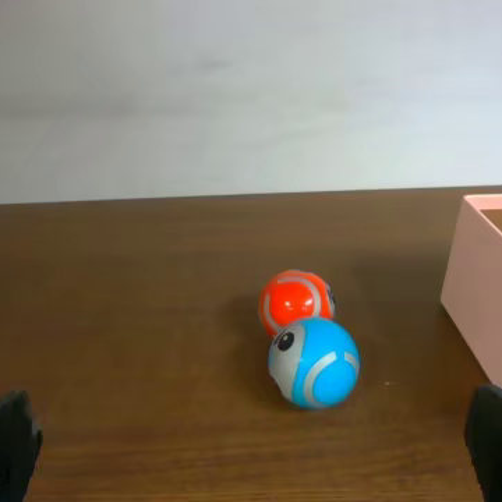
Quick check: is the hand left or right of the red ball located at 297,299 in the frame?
Left
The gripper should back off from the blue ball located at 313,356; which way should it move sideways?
Left
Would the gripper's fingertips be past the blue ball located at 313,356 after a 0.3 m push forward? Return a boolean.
True
